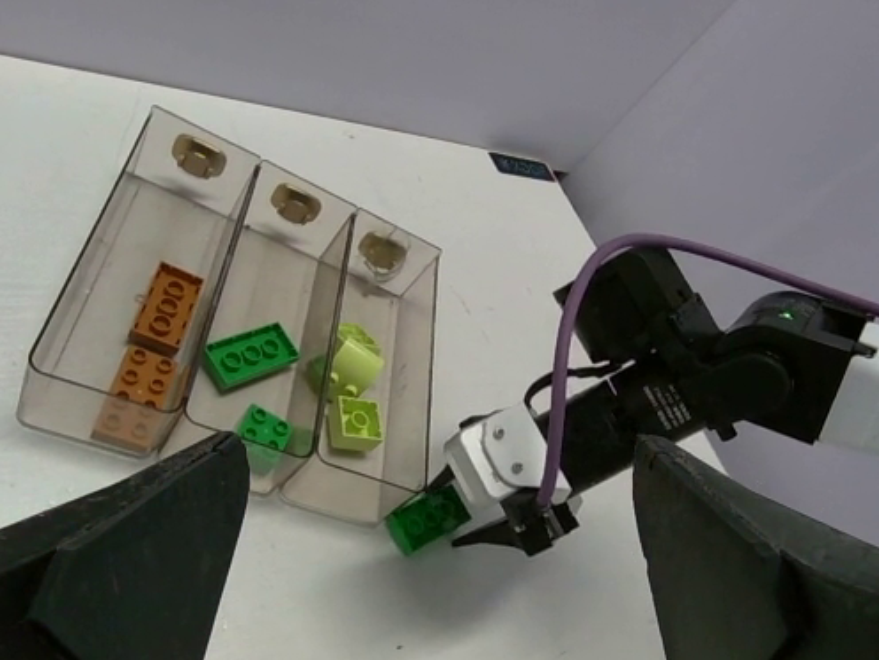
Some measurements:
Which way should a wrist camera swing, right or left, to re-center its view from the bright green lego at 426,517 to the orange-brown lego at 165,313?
Left
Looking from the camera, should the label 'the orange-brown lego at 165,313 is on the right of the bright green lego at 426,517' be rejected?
Yes
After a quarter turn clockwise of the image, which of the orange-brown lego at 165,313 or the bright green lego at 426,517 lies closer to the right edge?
The orange-brown lego
